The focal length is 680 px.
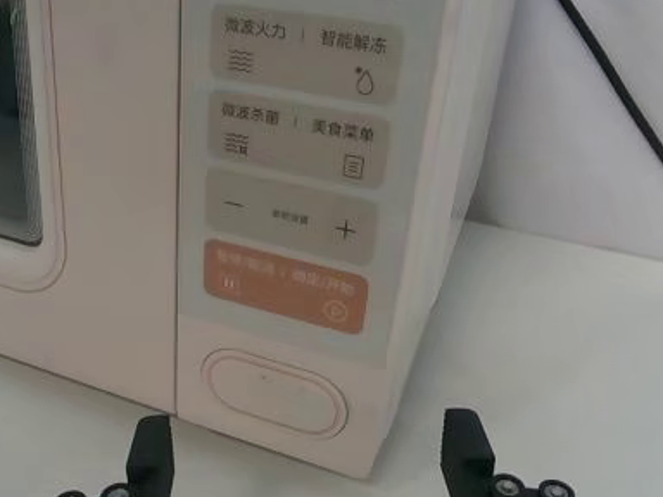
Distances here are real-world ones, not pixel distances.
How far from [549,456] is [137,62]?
235 mm

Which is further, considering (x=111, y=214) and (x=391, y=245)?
(x=111, y=214)

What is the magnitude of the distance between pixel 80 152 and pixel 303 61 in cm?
9.3

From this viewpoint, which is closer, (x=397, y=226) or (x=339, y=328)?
(x=397, y=226)

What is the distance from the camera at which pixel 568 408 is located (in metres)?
0.34

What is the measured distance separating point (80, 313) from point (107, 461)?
6.1 centimetres

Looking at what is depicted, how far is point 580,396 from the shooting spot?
0.35 m

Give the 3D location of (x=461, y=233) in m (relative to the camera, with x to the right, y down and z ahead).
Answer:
(0.094, -0.011, 0.506)

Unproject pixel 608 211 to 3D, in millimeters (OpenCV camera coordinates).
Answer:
(195, -27, 493)

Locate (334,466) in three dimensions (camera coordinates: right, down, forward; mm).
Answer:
(1, 83, 264)

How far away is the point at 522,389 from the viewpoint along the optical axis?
346 millimetres

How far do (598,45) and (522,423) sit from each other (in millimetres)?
259

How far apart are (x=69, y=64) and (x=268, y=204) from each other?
0.275ft

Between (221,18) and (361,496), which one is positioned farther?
(361,496)

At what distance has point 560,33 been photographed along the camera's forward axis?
451 mm

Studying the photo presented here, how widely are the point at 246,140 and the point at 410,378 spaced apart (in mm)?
177

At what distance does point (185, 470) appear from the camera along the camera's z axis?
27.3 centimetres

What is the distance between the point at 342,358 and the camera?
23.8 centimetres

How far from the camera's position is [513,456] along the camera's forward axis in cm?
30.3

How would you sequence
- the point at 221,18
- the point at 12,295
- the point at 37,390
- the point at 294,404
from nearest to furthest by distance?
the point at 221,18, the point at 294,404, the point at 12,295, the point at 37,390

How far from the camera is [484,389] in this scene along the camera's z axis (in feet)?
1.12

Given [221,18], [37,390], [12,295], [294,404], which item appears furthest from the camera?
[37,390]

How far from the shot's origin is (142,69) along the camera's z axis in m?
0.21
